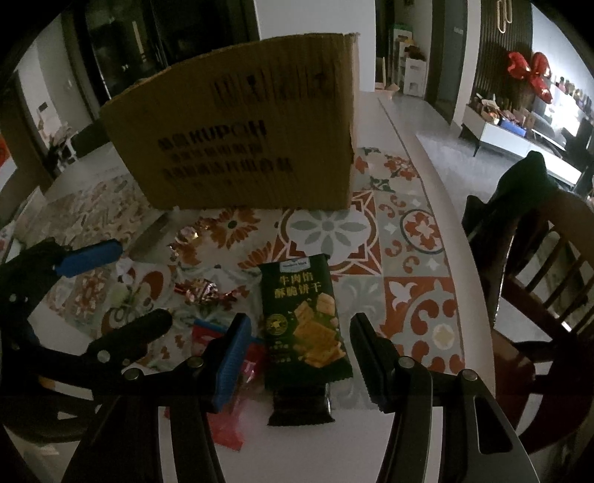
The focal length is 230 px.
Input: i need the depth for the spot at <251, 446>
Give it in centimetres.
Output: That's 10.9 cm.
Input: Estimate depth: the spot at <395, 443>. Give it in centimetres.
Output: Roughly 4.2 cm from the viewpoint.
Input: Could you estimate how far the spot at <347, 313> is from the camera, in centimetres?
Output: I'd say 15.7 cm.
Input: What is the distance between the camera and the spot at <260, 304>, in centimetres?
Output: Roughly 16.7 cm.
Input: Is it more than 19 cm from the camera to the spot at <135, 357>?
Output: Nope
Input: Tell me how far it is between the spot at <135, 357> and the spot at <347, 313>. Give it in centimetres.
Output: 13.6 cm or so.
